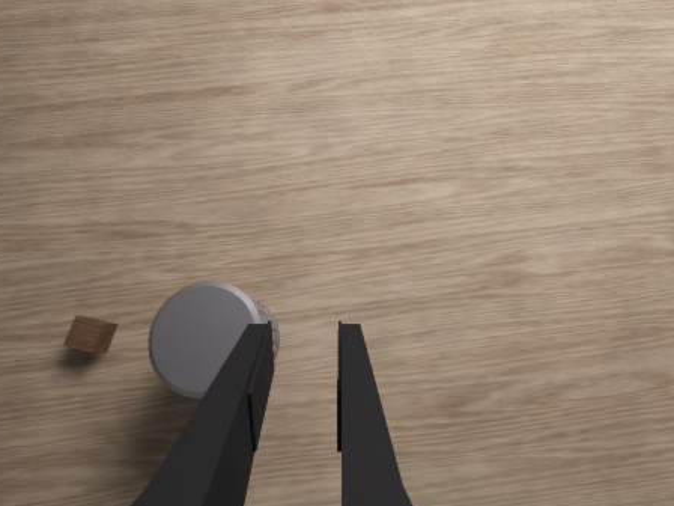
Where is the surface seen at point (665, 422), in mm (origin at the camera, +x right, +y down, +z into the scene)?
(285, 145, 379)

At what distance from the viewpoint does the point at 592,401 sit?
1.251 ft

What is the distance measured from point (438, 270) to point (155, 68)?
1.176 feet

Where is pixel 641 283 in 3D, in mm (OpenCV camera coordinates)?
(287, 28, 404)

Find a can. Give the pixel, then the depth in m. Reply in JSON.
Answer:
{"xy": [202, 333], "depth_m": 0.280}

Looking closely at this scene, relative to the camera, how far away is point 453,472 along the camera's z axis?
0.368 m

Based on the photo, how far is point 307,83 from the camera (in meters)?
0.442

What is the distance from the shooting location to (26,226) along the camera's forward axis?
0.405 m

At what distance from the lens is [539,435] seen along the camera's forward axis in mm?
375

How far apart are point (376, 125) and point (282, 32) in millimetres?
151

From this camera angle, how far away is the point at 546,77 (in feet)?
1.473

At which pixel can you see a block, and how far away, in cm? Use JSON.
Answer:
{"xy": [91, 335], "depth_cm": 36.1}

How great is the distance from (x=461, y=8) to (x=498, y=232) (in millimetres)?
262

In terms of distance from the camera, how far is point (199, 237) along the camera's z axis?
0.406m

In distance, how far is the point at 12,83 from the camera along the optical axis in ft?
1.431
